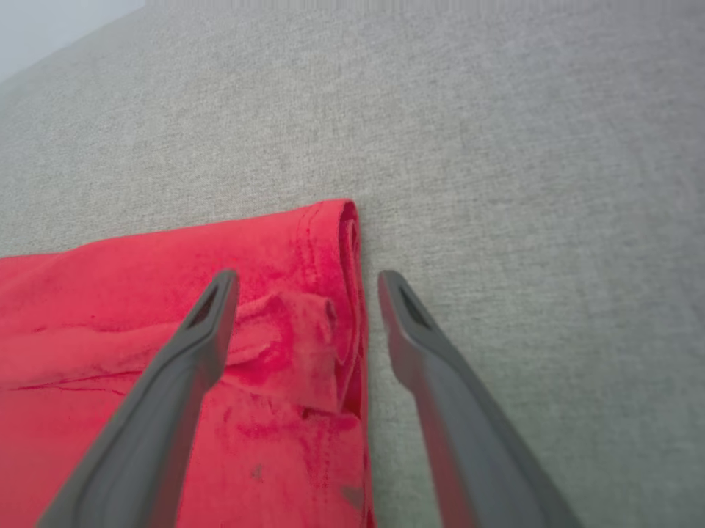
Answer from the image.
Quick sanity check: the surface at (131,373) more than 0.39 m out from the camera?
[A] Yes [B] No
B
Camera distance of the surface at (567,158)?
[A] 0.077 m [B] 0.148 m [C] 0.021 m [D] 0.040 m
B
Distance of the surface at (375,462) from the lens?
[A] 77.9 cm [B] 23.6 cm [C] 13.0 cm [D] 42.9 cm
C
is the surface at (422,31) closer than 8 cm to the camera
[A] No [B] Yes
A
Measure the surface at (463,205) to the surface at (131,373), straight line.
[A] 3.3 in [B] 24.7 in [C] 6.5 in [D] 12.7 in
C
